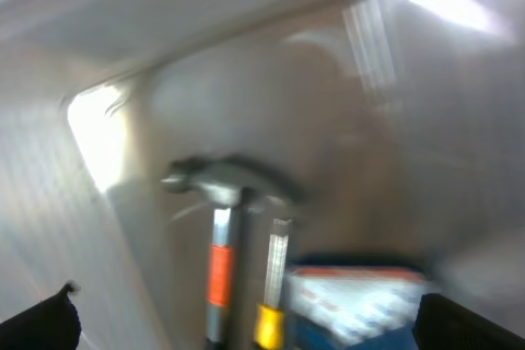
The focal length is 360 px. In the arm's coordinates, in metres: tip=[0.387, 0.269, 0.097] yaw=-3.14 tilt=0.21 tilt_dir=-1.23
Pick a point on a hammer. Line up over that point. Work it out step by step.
Hammer: at (236, 182)
Going straight down, the gripper lands at: (258, 212)
Error right in the image ≈ -0.012 m
Error up in the image ≈ 0.017 m
Image right, in the arm's axes = (cos(yaw), sin(yaw)) = (cos(-3.14), sin(-3.14)) = (-1.000, -0.002)
Image up, in the arm's axes = (-sin(yaw), cos(yaw)) = (0.002, -1.000)
Move = error right · image right + error up · image up = -0.012 · (-1.000, -0.002) + 0.017 · (0.002, -1.000) = (0.012, -0.017) m
Target = tip + move = (0.387, 0.269) + (0.012, -0.017) = (0.399, 0.252) m
Distance to move = √(0.012² + (-0.017)²) = 0.021 m
Lined up before moving (within 0.02 m)? 0.021 ≥ 0.02, so no
